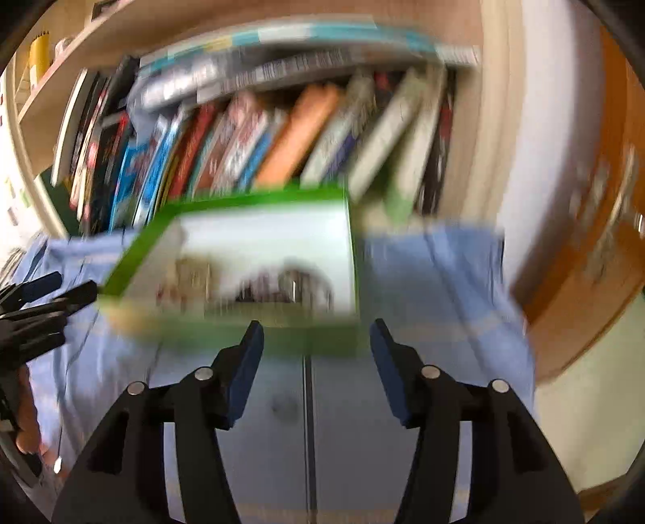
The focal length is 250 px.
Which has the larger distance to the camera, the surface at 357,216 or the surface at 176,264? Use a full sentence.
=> Between the surface at 357,216 and the surface at 176,264, the more distant from the lens is the surface at 357,216.
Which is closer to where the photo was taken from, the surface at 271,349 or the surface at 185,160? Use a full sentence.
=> Looking at the surface at 271,349 and the surface at 185,160, the camera sits closer to the surface at 271,349.
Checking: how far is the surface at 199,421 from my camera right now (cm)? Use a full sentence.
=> From where the picture was taken, the surface at 199,421 is about 5 cm away.
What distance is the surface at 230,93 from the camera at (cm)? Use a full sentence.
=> In camera coordinates, the surface at 230,93 has a depth of 24 cm.
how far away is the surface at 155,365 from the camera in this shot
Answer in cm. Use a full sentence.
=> Seen from the camera, the surface at 155,365 lies at a depth of 21 cm.
